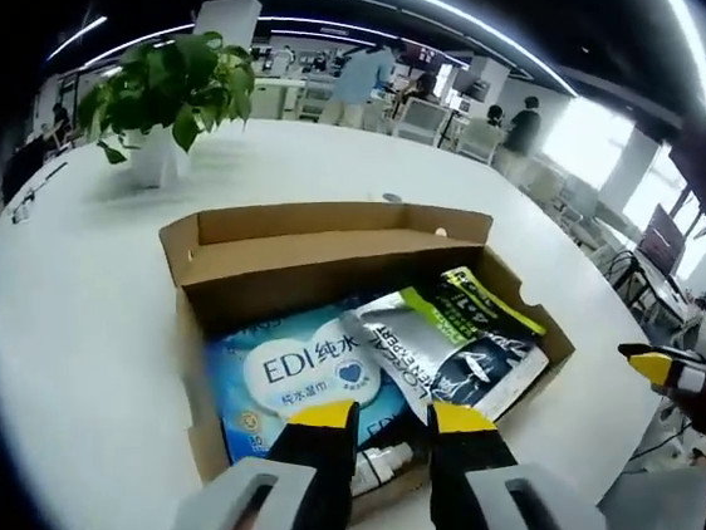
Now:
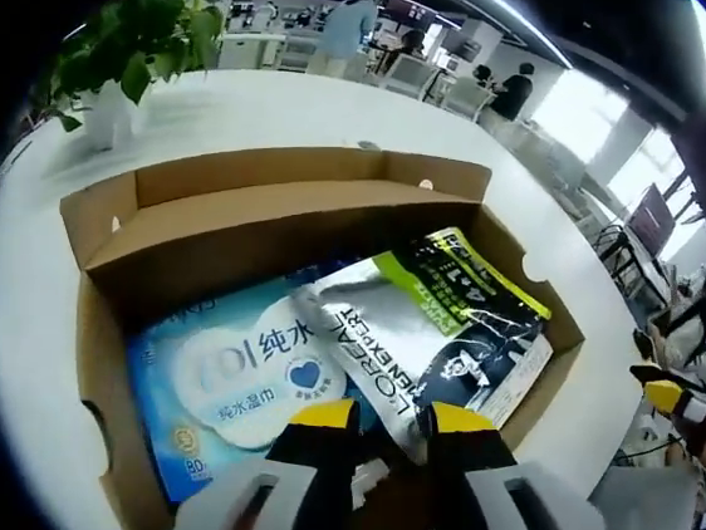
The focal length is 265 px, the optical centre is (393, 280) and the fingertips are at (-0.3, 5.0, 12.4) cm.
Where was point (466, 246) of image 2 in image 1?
[474, 281]
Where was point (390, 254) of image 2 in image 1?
[412, 289]
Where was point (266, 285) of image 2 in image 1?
[320, 310]
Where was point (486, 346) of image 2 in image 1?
[487, 354]
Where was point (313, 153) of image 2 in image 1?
[347, 207]
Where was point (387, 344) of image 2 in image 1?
[411, 351]
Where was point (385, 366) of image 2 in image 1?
[410, 366]
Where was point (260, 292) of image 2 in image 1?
[316, 314]
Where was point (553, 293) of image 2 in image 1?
[546, 314]
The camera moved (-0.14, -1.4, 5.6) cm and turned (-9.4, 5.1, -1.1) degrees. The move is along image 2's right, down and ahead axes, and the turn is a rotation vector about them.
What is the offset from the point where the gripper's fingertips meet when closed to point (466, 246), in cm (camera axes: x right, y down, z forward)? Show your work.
In image 1: (474, 281)
Lens distortion: small
Corrected for the turn = (474, 281) rotated by (9.4, -5.1, 1.1) degrees = (450, 239)
Shift in x = 450 - 466 = -16 px
Pixels from centre = 450 - 393 = 57 px
Depth = (focal length * move right - pixels from centre * move ahead) / shift = (265 * (-0.14) - 57 * 5.6) / (-16) = (-37.1 - 319.2) / (-16) = -356.3 / (-16) = 22.3 cm
Right of the camera ~ 6.3 cm
Down from the camera ~ -2.9 cm
From the fingertips = (right, down, depth) - fingertips = (6.3, -2.9, 22.3) - (-0.3, 5.0, 12.4) = (6.6, -7.9, 9.9) cm
Would the fingertips close on that exact spot? no
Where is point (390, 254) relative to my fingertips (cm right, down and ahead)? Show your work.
In image 1: (412, 289)
Lens distortion: too large to triangulate
Depth by eye ~ 18.6 cm
Right of the camera = (x - centre x) * depth / focal length = (390 - 393) * 18.6 / 265 = -0.2 cm
Down from the camera = (y - centre y) * depth / focal length = (254 - 280) * 18.6 / 265 = -1.8 cm
From the fingertips = (right, down, depth) - fingertips = (-0.2, -1.8, 18.6) - (-0.3, 5.0, 12.4) = (0.1, -6.8, 6.2) cm
Would the fingertips close on that exact spot? no
